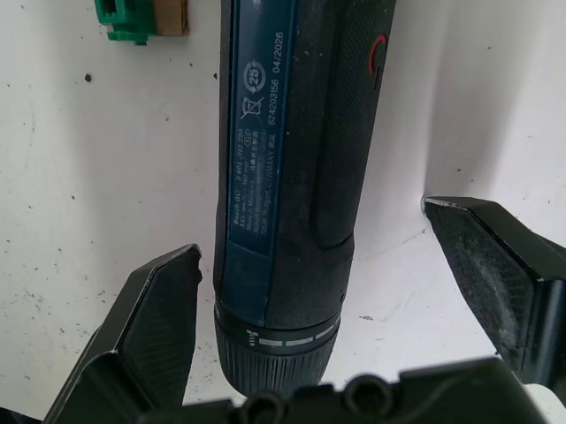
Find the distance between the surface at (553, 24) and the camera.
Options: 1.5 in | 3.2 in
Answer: 3.2 in
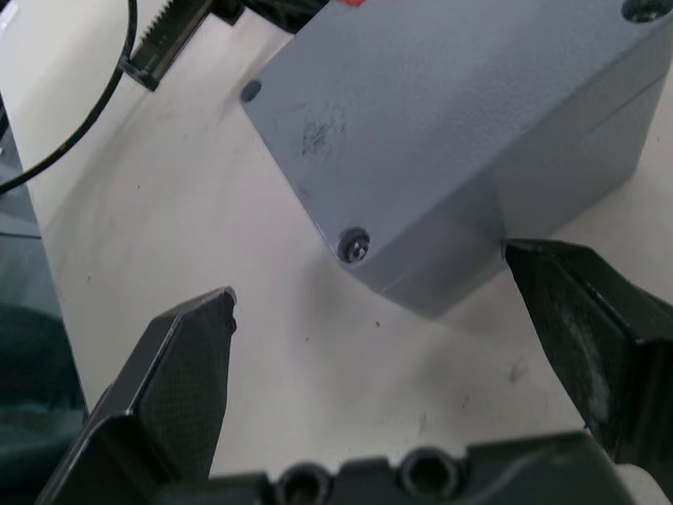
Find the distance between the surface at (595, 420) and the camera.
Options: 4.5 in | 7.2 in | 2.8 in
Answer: 2.8 in
